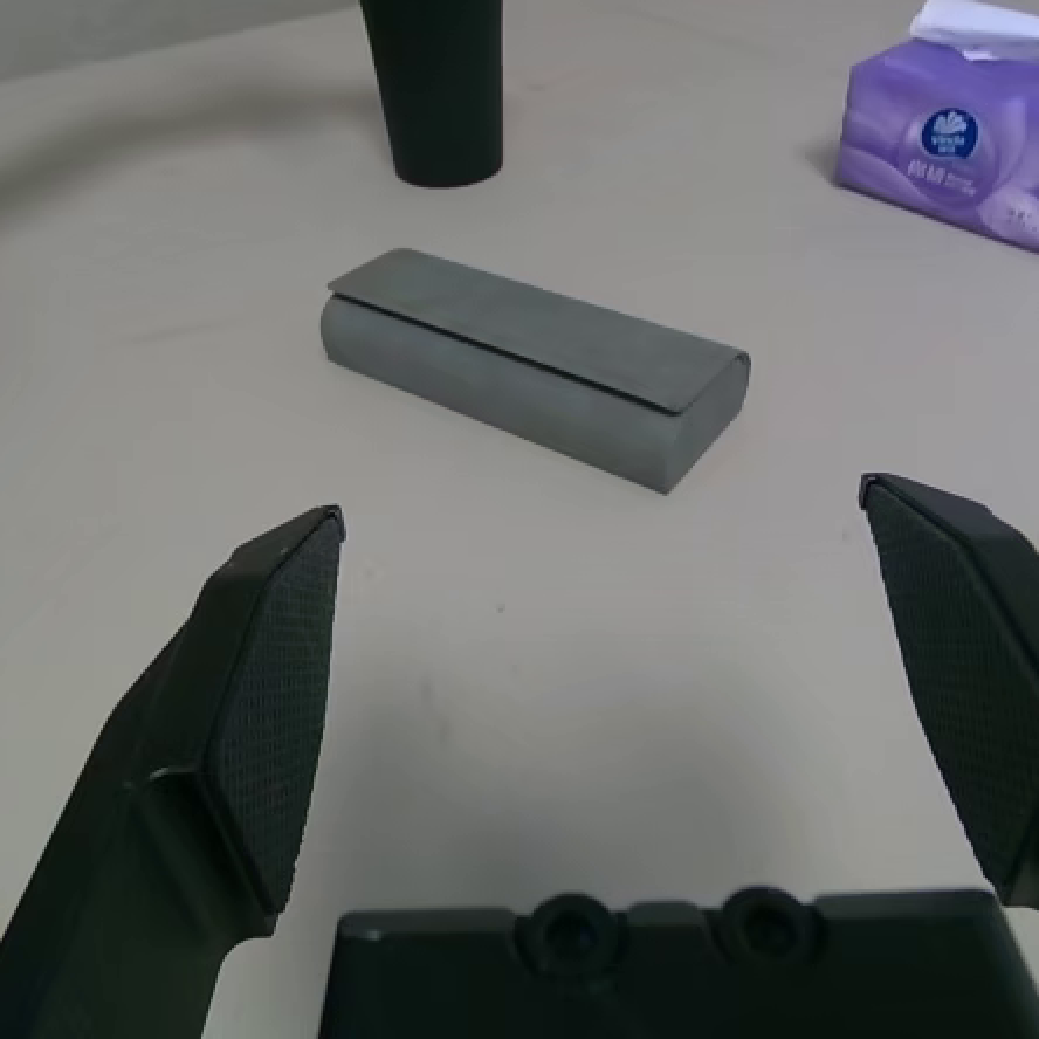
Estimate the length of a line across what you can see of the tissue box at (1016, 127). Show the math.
Physical span ≈ 8.0 cm
Edge pixels: (1008, 239), (1021, 62)
Span in the image = √((1021 − 1008)² + (239 − 62)²) = 177 px
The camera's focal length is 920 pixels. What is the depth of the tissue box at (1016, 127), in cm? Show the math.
Depth = focal length × physical span ÷ span in the image = 920 × 8.0 ÷ 177 = 41.6 cm
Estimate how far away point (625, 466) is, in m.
0.307
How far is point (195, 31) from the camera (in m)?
0.988
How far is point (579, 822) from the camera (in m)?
0.216
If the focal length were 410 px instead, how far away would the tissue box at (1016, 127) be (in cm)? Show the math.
Depth = focal length × physical span ÷ span in the image = 410 × 8.0 ÷ 177 = 18.5 cm
